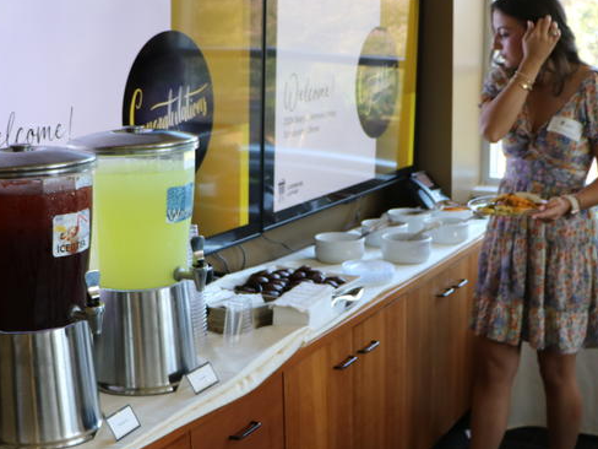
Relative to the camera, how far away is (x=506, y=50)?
262 centimetres

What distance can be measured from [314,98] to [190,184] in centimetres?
122

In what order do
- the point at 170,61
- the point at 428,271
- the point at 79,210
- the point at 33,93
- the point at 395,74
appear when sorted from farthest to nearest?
the point at 395,74 → the point at 428,271 → the point at 170,61 → the point at 33,93 → the point at 79,210

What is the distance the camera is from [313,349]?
2252mm

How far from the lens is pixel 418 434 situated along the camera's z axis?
2.98 meters

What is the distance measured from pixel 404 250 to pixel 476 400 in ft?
1.55

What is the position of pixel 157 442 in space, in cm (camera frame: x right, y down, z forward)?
(-25, 38, 172)

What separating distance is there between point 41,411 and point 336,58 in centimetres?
181

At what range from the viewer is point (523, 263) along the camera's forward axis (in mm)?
2647

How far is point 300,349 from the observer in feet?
7.23

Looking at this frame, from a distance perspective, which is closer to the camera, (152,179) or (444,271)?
(152,179)

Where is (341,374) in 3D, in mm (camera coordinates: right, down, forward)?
(102, 365, 2414)

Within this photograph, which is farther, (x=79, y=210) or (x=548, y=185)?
(x=548, y=185)

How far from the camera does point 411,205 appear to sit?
3.83 meters

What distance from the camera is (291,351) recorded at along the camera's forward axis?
7.05 feet

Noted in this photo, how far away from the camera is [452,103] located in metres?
3.84

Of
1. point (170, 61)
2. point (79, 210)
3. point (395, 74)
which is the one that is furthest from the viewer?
point (395, 74)

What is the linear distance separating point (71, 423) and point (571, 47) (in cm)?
165

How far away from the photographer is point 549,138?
258cm

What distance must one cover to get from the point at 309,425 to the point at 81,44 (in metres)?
0.99

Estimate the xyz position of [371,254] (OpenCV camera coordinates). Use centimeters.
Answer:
(23, 9, 307)

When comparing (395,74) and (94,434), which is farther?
(395,74)

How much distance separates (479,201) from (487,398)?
55cm
